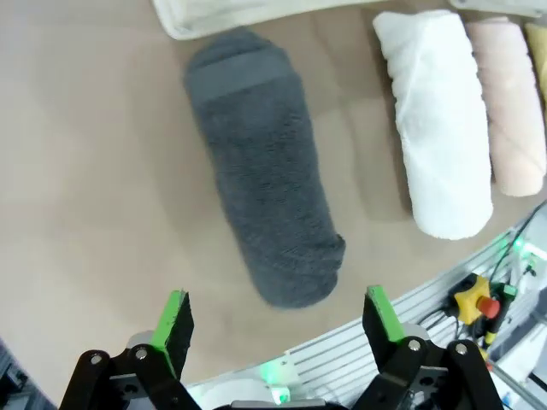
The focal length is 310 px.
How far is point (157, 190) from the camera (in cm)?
24.4
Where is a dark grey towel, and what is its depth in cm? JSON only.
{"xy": [244, 85], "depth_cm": 17.4}
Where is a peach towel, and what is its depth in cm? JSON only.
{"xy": [506, 72], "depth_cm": 24.9}
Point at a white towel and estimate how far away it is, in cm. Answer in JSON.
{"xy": [426, 46], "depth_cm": 20.1}
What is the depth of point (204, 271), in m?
0.269
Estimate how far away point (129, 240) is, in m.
0.247
